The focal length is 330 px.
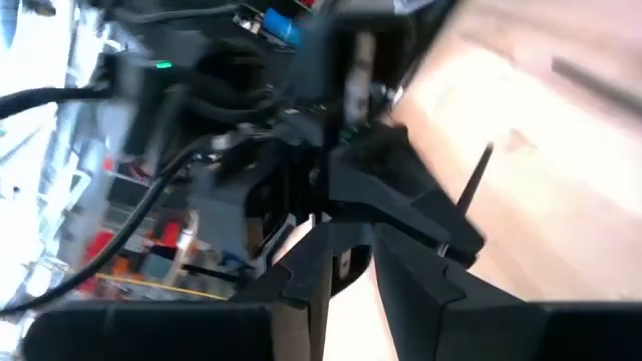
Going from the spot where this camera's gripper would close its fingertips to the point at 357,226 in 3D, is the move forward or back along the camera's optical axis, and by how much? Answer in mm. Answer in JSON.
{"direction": "forward", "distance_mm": 66}

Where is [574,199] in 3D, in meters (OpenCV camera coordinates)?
(0.185, 0.012, 0.237)

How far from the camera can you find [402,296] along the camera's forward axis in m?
0.08

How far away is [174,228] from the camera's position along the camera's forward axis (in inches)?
100.87

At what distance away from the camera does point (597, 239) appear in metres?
0.22

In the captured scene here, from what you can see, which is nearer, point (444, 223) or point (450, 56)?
point (444, 223)

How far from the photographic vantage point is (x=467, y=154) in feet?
1.11

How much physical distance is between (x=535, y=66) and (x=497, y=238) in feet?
0.55

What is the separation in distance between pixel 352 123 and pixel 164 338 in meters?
0.15

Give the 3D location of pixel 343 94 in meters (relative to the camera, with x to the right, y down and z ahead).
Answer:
(0.010, -0.045, 0.164)

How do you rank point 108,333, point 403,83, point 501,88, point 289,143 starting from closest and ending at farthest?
point 108,333
point 289,143
point 501,88
point 403,83

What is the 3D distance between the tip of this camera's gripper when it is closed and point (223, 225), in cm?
7.8

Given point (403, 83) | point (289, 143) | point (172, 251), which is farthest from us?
point (172, 251)

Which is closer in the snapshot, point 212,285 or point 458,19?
point 458,19

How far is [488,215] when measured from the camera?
294 mm

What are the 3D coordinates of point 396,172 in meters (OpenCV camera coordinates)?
(0.038, -0.005, 0.168)

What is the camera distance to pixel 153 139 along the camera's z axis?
0.618ft

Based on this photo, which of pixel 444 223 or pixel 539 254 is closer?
pixel 444 223

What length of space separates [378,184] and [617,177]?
0.18m

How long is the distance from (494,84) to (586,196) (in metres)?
0.16

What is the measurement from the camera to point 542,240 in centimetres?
24.6

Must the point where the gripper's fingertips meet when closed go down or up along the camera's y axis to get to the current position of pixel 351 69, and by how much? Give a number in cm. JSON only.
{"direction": "up", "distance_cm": 7.5}

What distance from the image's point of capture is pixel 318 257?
79mm

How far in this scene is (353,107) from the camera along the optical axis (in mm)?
169

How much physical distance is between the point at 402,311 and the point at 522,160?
26.3 cm

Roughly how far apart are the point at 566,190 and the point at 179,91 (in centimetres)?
28.0

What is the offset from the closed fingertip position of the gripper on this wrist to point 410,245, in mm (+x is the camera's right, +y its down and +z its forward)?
(13, -3, -25)
